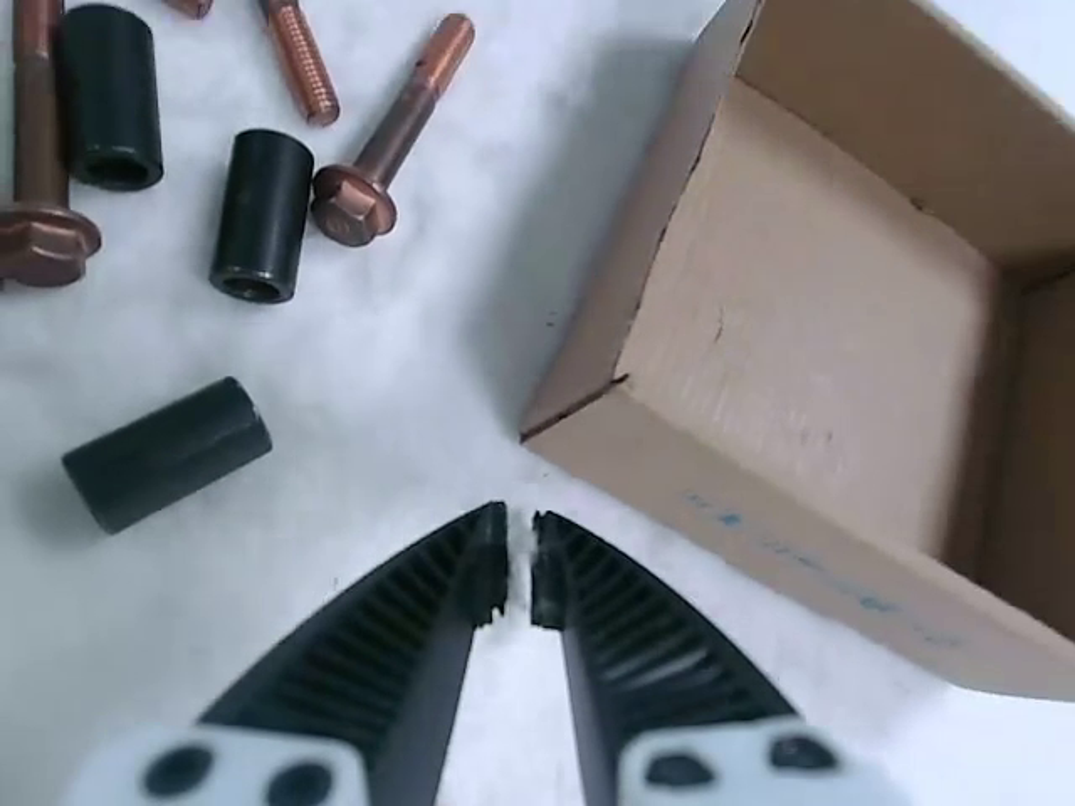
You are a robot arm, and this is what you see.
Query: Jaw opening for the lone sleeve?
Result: 0.017m
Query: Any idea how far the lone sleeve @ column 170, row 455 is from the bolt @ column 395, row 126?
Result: 0.091m
